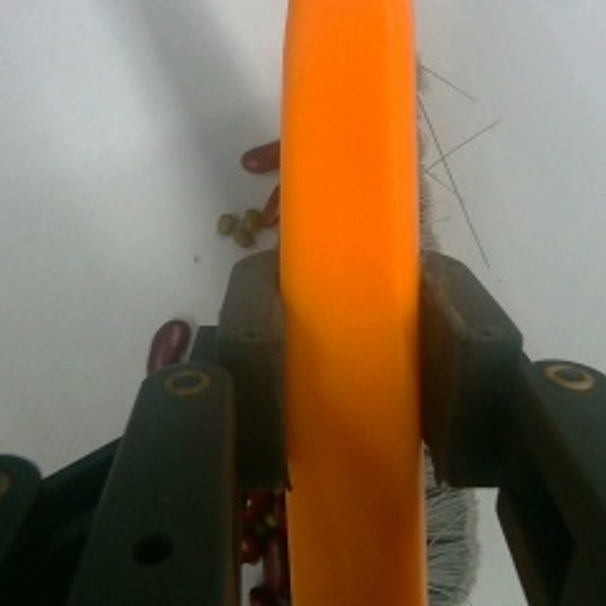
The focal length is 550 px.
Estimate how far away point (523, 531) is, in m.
0.071
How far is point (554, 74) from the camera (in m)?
0.162
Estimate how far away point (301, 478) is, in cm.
7.8
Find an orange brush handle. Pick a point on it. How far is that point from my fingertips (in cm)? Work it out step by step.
Where the fingertips would meet: at (347, 345), depth: about 11.2 cm
Orange brush handle: at (347, 213), depth: about 7.4 cm
Forward = object depth - fingertip depth = 7.4 - 11.2 = -3.8 cm
Right of the fingertips: about -0.3 cm
Down from the fingertips: about -2.1 cm
Straight-line distance = sqrt(forward^2 + right^2 + down^2) = sqrt((-3.8)^2 + (-0.3)^2 + (-2.1)^2) = 4.4 cm
